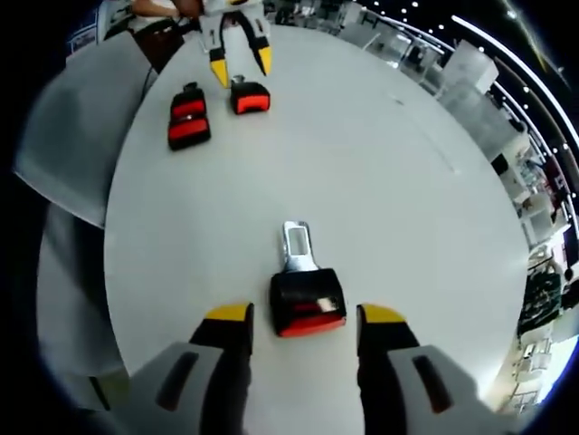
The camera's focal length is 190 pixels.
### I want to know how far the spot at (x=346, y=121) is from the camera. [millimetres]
271

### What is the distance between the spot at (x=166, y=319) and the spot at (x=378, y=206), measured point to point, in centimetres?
23.9

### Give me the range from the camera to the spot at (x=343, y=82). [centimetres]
36.5

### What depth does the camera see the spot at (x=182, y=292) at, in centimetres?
12.7

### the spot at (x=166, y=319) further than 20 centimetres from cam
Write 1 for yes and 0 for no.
0

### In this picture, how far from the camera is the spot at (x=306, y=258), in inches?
5.7

